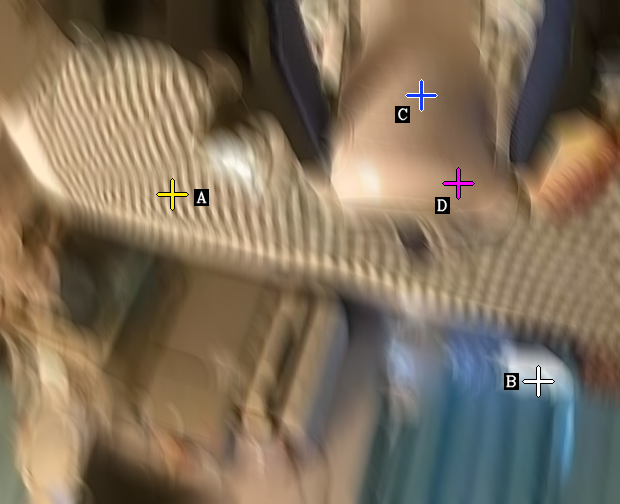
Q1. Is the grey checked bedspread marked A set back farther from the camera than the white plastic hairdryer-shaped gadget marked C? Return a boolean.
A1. true

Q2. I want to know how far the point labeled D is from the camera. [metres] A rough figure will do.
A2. 0.1

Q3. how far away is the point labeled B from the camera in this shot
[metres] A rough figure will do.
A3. 2.0

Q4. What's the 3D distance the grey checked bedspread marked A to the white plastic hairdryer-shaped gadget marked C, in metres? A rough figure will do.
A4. 0.5

